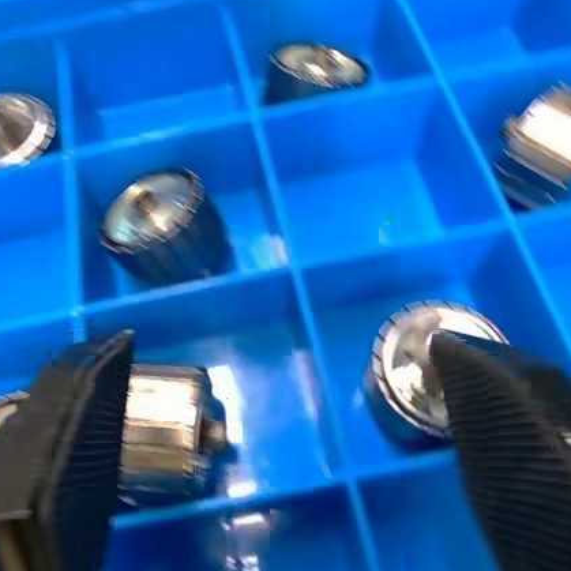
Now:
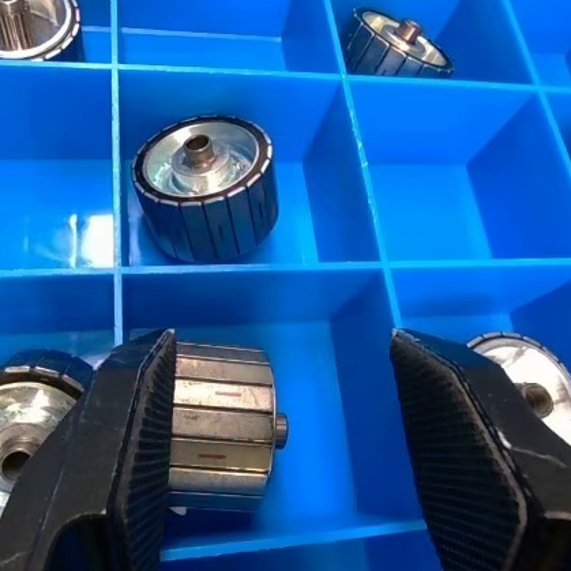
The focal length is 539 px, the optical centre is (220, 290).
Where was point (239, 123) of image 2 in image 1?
[176, 172]
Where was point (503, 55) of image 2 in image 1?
[412, 54]
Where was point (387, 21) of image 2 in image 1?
[306, 50]
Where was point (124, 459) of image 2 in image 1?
on the gripper
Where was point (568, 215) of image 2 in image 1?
[477, 188]
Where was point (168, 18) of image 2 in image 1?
[130, 94]
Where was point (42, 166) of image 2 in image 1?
[46, 237]
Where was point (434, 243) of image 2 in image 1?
[383, 233]
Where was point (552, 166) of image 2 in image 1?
[459, 147]
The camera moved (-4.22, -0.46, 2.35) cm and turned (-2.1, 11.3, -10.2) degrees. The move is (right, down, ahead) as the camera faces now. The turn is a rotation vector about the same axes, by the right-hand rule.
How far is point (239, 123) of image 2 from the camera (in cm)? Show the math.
In image 1: (176, 172)
Lens distortion: small
With the camera's turn undone = (176, 172) rotated by (2.1, -11.3, 10.2) degrees = (90, 131)
Disparity in x = 90 - 239 = -149 px
Pixels from centre = 90 - 220 = -130 px
Depth = (focal length · move right - pixels from centre · move ahead) / disparity = (539 · (-4.22) - (-130) · 2.35) / (-149) = (-2274.58 - (-305.5)) / (-149) = -1969.08 / (-149) = 13.2 cm
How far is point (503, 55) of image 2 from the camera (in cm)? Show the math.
In image 1: (412, 54)
Lens distortion: small
With the camera's turn undone = (412, 54) rotated by (2.1, -11.3, 10.2) degrees = (339, 71)
Disparity in x = 339 - 503 = -164 px
Pixels from centre = 339 - 220 = 119 px
Depth = (focal length · move right - pixels from centre · move ahead) / disparity = (539 · (-4.22) - 119 · 2.35) / (-164) = (-2274.58 - 279.65) / (-164) = -2554.23 / (-164) = 15.6 cm
